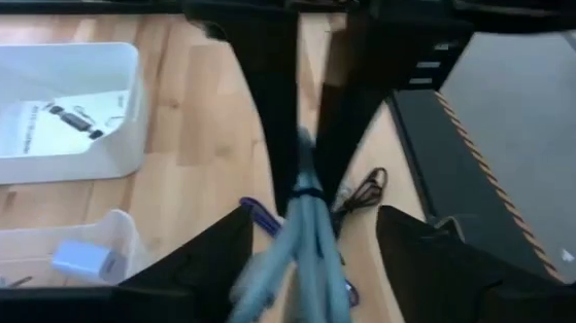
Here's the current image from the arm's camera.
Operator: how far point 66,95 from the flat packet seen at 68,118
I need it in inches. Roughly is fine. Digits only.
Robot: 2
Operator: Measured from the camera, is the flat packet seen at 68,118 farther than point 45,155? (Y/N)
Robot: Y.
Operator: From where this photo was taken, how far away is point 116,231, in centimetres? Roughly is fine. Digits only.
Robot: 35
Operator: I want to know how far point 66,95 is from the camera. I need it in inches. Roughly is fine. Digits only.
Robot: 16
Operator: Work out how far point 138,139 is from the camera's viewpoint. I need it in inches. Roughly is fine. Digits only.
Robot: 15
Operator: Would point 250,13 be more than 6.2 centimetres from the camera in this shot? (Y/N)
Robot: Y.
